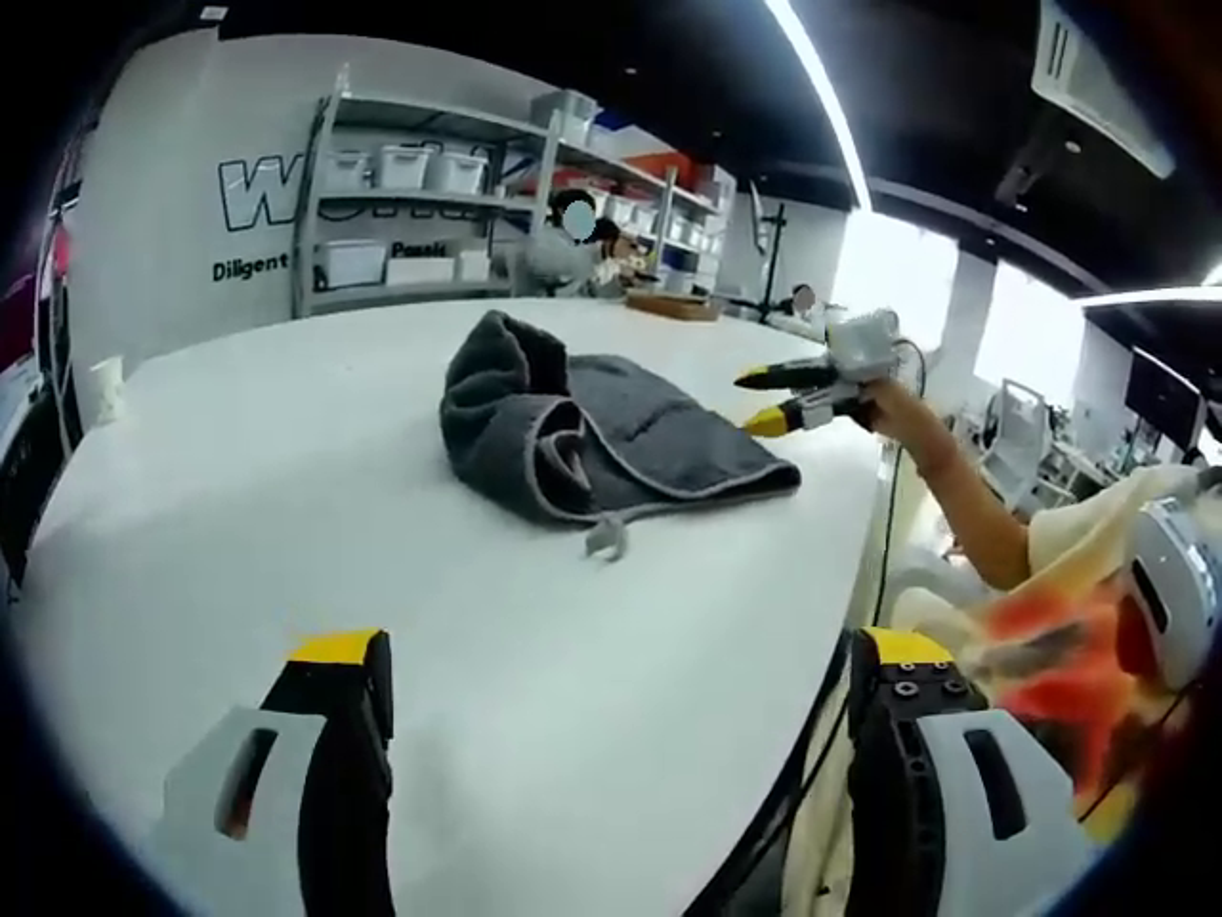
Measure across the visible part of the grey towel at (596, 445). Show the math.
True size ≈ 25.0 cm
Opposite edges: (445, 388), (738, 499)
Apparent size = √((738 - 445)² + (499 - 388)²) = 313 px
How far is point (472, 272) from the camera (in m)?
2.363
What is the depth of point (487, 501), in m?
0.265
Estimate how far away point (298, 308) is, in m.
1.635
